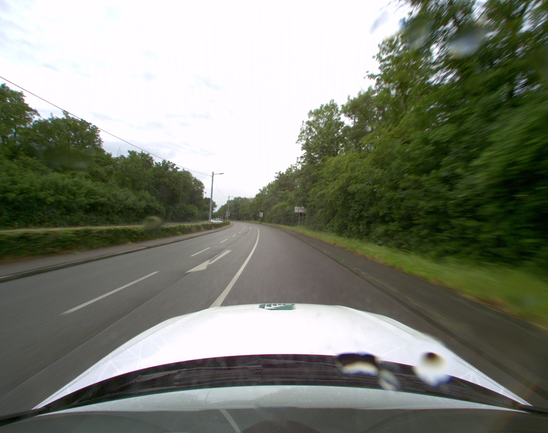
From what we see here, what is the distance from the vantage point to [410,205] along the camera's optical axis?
27.2ft

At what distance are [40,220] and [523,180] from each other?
3701 centimetres

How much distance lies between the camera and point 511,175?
4.98m

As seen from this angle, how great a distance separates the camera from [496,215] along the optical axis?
5.44m

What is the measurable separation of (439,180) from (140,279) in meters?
10.2

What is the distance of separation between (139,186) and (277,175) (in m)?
31.8

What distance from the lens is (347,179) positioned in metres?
13.9

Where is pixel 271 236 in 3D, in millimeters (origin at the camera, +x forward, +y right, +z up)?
(22042, -213, -1925)

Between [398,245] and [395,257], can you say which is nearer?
[395,257]

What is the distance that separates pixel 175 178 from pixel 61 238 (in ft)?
187

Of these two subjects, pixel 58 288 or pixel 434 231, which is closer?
pixel 58 288

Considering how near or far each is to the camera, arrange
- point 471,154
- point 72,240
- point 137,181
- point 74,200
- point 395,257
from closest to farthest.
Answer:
point 395,257 → point 471,154 → point 72,240 → point 74,200 → point 137,181

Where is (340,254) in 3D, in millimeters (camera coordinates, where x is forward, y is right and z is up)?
(9077, 2728, -1536)

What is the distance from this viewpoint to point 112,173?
42.1 meters

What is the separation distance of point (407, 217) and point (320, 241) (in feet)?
20.1

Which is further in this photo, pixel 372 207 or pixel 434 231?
pixel 372 207

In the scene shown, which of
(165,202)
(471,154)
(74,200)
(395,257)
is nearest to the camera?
(395,257)

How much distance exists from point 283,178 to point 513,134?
51.4m

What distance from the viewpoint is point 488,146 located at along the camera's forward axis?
5.50 meters

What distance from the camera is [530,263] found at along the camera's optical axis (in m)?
4.62

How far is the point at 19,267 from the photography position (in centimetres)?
650

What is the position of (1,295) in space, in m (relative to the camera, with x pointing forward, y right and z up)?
(4.50, -5.56, -1.60)

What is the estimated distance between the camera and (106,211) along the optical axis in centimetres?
3369
